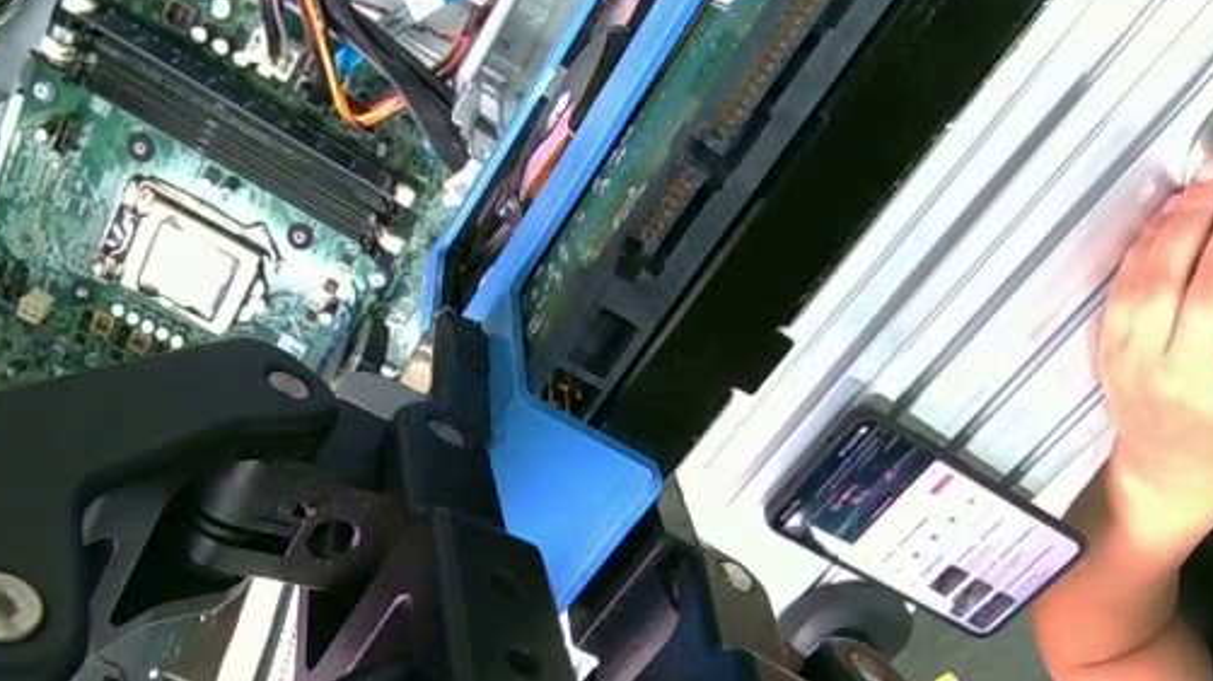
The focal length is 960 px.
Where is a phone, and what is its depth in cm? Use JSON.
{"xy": [892, 510], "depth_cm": 49.0}
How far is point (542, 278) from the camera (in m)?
0.155
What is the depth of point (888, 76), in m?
0.104
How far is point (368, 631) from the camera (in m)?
0.097
